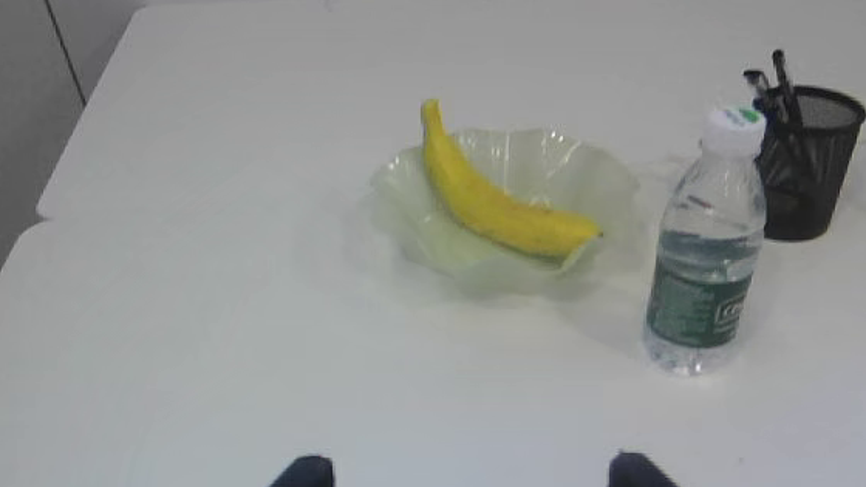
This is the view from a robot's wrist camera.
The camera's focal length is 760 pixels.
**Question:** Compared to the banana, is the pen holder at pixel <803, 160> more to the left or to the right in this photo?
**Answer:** right

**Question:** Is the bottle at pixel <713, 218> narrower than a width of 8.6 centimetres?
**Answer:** yes

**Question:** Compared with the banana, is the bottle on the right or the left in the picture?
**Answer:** right

